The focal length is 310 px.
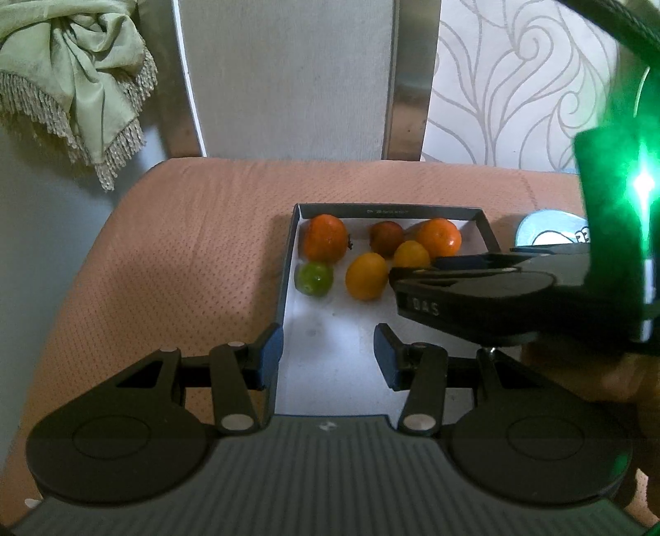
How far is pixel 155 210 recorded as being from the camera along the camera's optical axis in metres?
0.335

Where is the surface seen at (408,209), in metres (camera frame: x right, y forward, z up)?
(0.070, 0.265, 0.044)

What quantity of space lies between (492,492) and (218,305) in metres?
0.242

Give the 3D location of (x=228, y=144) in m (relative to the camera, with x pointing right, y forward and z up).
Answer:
(-0.155, 0.434, 0.176)

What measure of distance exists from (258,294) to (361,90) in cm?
30.5

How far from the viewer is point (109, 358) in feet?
0.666

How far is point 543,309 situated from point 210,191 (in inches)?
14.14

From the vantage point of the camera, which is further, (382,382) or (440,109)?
(440,109)

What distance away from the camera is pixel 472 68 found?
1.252ft

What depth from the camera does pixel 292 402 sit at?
191 millimetres

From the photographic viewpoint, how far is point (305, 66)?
1.143ft

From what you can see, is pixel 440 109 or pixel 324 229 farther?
pixel 440 109

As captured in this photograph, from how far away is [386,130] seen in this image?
1.370 feet

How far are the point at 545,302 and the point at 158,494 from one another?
4.86 inches

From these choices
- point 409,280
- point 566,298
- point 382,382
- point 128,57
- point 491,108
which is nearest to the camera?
point 566,298

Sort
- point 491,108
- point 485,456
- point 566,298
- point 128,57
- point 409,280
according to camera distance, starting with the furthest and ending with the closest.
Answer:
point 491,108, point 128,57, point 409,280, point 566,298, point 485,456

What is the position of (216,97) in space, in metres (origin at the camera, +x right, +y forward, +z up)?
(-0.160, 0.374, 0.230)

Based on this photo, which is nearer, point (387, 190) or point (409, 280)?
point (409, 280)

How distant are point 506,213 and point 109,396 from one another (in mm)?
392

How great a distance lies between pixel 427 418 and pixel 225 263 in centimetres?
24.7

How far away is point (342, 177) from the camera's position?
367 mm

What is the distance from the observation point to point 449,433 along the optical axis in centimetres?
5.6

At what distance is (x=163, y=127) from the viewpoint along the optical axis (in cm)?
39.2
